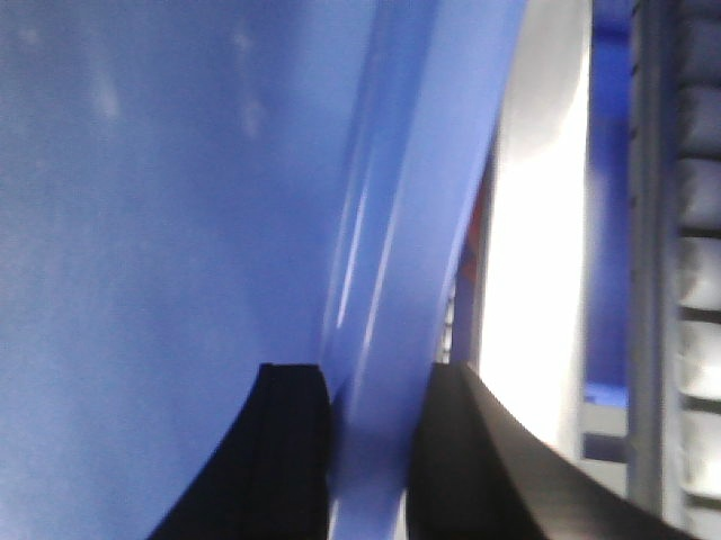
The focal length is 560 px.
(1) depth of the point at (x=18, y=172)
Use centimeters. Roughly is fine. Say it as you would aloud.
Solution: Nineteen centimetres
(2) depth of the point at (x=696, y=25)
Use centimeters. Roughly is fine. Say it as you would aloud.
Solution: Twenty-six centimetres
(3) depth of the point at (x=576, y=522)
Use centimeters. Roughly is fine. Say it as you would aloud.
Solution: Six centimetres
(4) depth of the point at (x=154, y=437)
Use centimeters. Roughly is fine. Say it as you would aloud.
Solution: Nineteen centimetres
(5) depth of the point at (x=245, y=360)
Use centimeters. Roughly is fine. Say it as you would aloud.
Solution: Nineteen centimetres
